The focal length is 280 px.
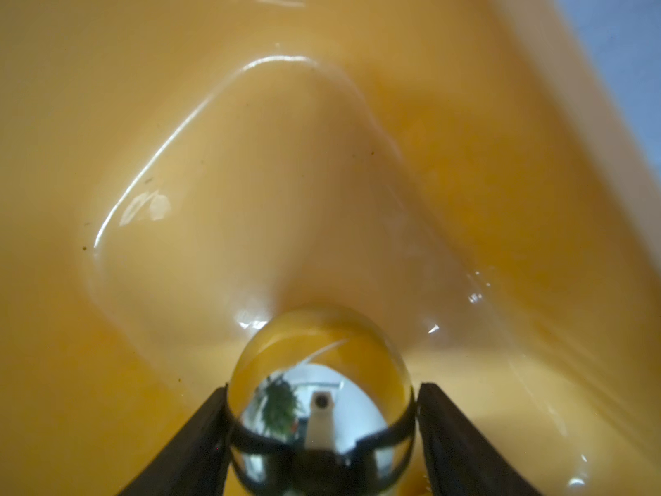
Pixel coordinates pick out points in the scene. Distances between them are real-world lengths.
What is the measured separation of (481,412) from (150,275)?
0.150 m

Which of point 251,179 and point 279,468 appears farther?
point 251,179

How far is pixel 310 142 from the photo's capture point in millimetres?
101

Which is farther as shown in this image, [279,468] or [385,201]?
[385,201]

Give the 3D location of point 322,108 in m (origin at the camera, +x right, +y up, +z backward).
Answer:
(-0.003, 0.046, -0.098)

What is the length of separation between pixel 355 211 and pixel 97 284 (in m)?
0.114

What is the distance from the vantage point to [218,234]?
112mm

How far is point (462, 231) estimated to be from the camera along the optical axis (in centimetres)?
10.4

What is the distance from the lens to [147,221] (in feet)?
0.371

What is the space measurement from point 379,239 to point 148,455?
12.4 centimetres

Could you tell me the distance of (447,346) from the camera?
0.114m

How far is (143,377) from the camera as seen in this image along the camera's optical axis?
0.396 ft

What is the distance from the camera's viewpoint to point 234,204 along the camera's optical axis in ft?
0.355

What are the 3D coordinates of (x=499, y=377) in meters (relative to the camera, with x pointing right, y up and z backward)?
(0.068, -0.048, -0.115)

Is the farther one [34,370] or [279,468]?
[34,370]

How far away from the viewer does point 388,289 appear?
0.364ft

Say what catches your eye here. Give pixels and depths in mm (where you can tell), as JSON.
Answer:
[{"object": "yellow tray", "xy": [232, 171], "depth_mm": 105}, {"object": "mirrored ball", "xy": [318, 361]}]
